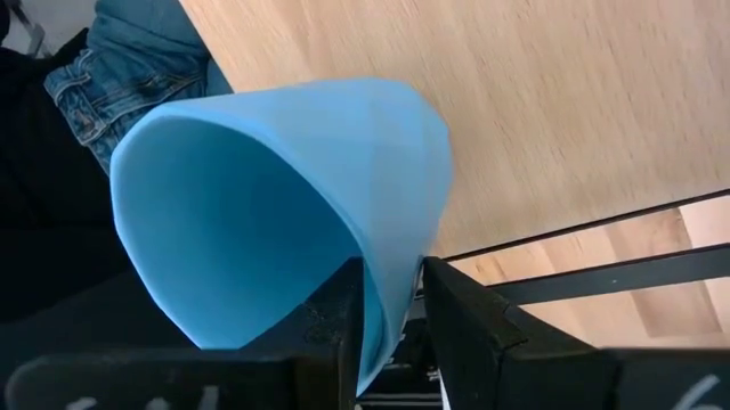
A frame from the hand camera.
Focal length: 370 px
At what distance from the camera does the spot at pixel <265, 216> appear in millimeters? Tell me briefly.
About 140 mm.
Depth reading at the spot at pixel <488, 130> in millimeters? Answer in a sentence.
It's 150 mm away.
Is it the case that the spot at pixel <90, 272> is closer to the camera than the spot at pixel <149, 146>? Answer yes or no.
No.
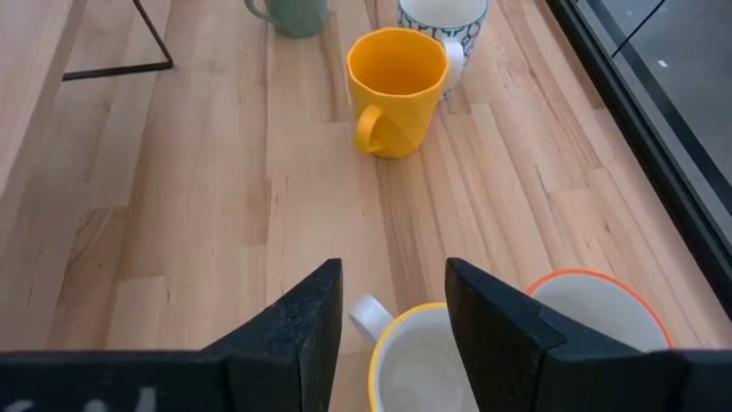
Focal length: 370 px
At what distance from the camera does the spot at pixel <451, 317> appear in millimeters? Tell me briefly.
About 100 mm.
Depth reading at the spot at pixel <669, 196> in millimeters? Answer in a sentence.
It's 359 mm away.
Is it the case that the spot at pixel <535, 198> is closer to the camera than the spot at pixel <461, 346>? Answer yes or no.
No.
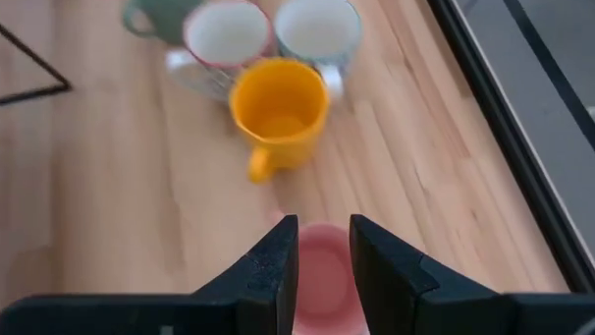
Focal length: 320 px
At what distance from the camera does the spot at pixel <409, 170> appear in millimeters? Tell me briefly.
About 377 mm.
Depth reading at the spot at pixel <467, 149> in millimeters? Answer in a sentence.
It's 387 mm away.
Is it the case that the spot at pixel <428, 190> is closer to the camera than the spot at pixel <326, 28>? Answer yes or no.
No.
